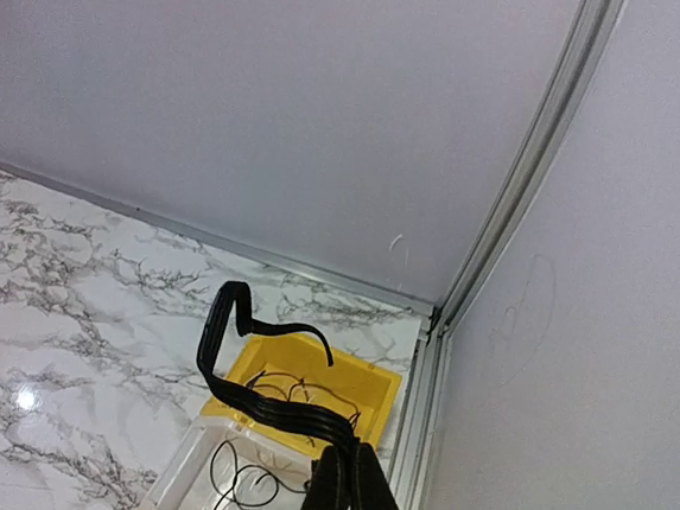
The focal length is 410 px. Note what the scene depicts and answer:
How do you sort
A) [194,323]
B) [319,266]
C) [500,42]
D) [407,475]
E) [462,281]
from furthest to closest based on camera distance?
[319,266] > [462,281] > [194,323] > [407,475] > [500,42]

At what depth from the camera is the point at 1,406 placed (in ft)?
1.175

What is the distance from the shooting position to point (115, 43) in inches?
17.54

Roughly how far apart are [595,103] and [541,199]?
0.121 m

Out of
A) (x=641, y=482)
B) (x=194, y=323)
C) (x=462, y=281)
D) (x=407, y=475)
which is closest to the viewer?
(x=641, y=482)

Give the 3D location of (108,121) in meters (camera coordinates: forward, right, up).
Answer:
(0.538, -0.356, 0.204)

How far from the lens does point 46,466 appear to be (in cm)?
32.9

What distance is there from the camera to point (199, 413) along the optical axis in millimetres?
385

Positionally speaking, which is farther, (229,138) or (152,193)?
(152,193)

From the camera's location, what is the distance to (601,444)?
6.77 inches

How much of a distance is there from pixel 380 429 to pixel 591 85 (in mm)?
384

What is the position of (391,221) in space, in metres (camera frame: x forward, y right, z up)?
(0.528, 0.066, 0.044)

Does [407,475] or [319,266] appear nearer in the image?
[407,475]

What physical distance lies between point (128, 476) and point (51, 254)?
375mm

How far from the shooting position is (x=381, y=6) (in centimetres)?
35.4

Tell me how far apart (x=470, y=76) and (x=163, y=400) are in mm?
488

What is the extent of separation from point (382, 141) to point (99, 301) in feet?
1.409

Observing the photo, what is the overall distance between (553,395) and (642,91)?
224 millimetres

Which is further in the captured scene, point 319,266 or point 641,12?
point 319,266

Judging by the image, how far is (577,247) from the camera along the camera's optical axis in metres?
0.281

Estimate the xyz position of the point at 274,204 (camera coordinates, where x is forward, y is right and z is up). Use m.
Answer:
(0.563, -0.091, 0.070)

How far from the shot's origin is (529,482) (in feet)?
0.744

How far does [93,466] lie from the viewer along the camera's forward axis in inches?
13.65
